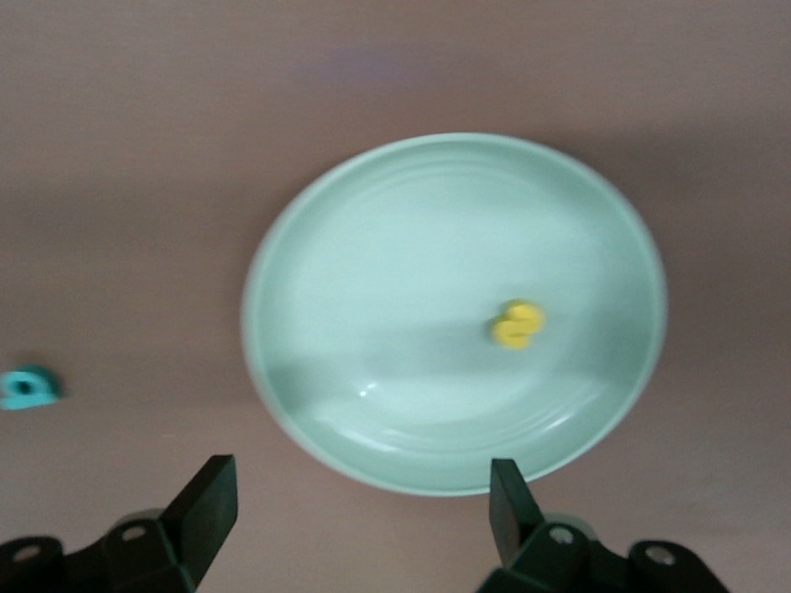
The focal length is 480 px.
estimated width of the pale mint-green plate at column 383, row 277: 19.7 centimeters
